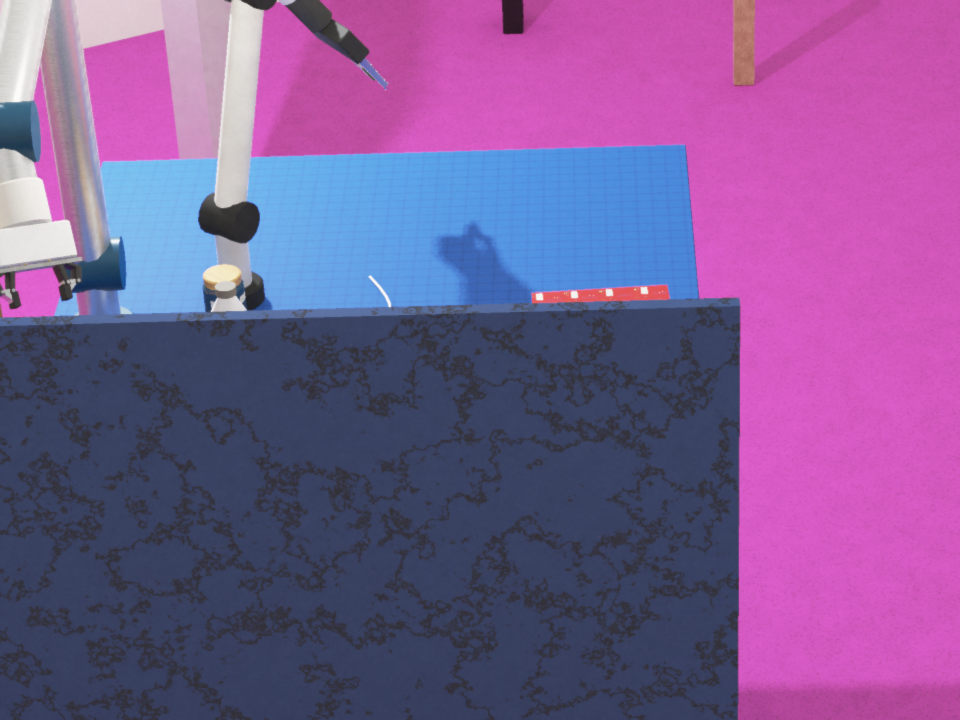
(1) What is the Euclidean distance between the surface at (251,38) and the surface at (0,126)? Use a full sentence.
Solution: Measured point to point, the surface at (251,38) and the surface at (0,126) are 61cm apart.
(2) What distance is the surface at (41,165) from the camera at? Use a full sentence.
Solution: The camera sees the surface at (41,165) at a depth of 663cm.
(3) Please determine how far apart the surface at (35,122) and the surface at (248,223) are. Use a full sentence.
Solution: As the crow flies, the surface at (35,122) to the surface at (248,223) is 62cm.
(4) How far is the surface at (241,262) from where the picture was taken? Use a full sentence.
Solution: From where the picture was taken, the surface at (241,262) is about 409cm away.
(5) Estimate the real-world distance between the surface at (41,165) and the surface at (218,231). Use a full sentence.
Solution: The distance from the surface at (41,165) to the surface at (218,231) is 269cm.
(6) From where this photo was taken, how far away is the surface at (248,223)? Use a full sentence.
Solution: The surface at (248,223) lies at roughly 405cm from the camera.
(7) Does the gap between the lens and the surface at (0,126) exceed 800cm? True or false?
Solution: false
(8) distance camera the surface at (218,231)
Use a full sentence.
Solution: The surface at (218,231) sits 405cm from the camera.
